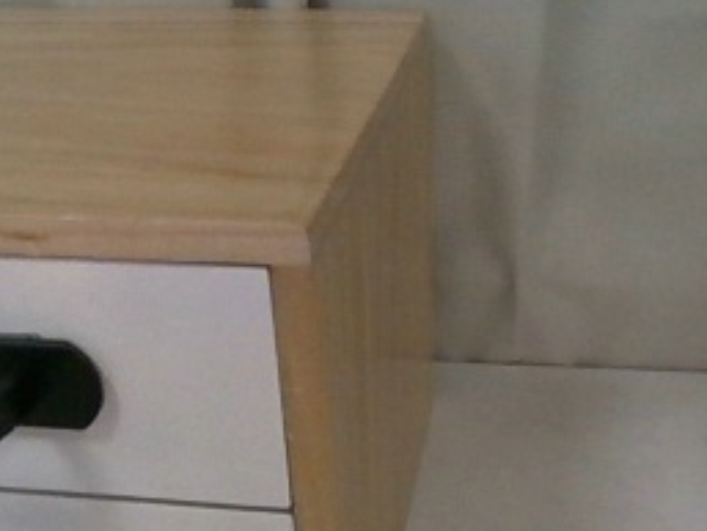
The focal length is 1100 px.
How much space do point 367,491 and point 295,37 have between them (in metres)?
0.20

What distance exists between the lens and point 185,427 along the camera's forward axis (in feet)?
1.04

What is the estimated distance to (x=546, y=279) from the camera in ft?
1.96

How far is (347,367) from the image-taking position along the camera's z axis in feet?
1.12

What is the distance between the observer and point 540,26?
1.729ft

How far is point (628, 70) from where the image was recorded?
0.54m

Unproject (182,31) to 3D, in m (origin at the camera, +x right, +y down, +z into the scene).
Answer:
(-0.074, -0.101, 0.501)

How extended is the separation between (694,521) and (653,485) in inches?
1.22

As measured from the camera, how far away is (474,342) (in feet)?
2.05

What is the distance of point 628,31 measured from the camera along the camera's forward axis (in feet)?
1.73

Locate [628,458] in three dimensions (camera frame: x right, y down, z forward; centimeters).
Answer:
(13.9, 9.7, 54.1)

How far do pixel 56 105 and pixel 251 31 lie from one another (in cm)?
12.6

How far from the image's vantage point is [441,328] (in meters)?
0.62

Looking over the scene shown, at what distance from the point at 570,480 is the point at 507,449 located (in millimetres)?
41

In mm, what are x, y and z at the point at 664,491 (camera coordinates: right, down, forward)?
(151, 109, 516)

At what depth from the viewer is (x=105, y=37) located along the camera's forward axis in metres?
0.49
